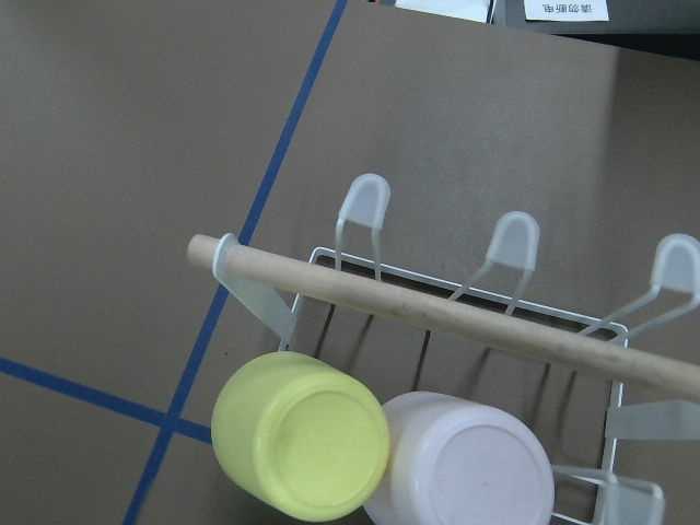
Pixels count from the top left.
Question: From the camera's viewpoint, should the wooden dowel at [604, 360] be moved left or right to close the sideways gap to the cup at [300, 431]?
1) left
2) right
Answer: 1

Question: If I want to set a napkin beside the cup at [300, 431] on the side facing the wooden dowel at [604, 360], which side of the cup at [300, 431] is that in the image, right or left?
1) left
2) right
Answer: 2

